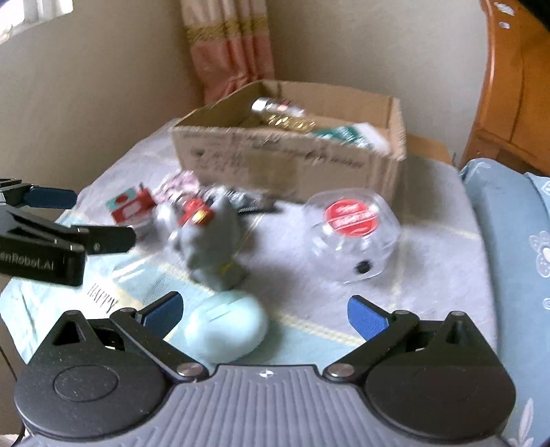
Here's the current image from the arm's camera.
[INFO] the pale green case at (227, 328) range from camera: 16.2 cm
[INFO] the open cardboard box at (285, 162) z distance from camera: 23.9 cm
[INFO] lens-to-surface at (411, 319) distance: 8.1 cm
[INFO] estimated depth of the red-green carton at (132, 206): 22.8 cm
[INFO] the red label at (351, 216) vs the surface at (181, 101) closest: the red label at (351, 216)
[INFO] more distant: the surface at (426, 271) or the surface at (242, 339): the surface at (426, 271)
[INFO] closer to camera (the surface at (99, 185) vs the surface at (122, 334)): the surface at (122, 334)
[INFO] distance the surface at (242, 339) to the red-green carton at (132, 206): 16.6 cm
